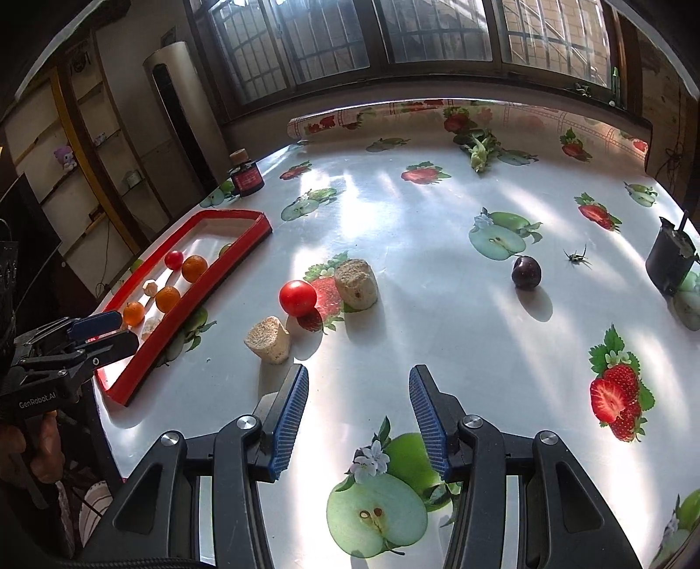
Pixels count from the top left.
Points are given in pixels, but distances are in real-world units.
How far is it from the spot at (352, 262) over to the spot at (524, 298)? Roughly is fine. Roughly 0.15 metres.
Figure out the depth difference between the spot at (307, 83) and the closer spot at (352, 262)
Roughly is fine. 1.07 metres.
The spot at (571, 391) to the spot at (428, 417), how far? Roughly is fine. Somewhere around 0.13 metres.
How far from the camera would you say the spot at (571, 391) is? Roughly is fine. Its depth is about 0.13 metres.
Between the spot at (307, 83) and the spot at (369, 228), how far is it? Roughly is fine. Approximately 1.69 metres.
